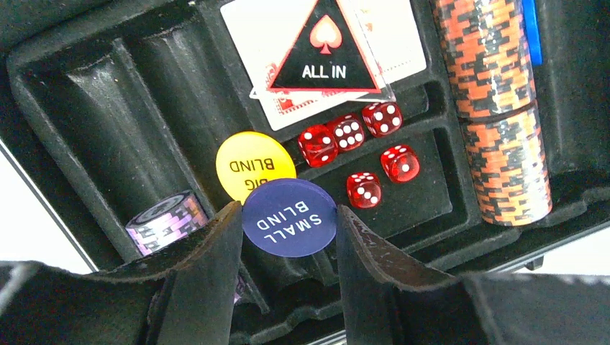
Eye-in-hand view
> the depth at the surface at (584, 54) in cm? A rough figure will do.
about 18 cm
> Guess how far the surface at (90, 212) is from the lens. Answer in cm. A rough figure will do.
about 16 cm
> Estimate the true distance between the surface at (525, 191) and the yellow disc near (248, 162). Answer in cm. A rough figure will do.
about 16 cm
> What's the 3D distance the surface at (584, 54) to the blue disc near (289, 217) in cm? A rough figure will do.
about 19 cm
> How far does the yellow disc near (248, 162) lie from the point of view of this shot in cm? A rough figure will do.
about 17 cm
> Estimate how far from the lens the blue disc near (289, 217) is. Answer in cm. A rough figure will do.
about 15 cm
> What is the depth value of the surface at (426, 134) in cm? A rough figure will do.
about 20 cm
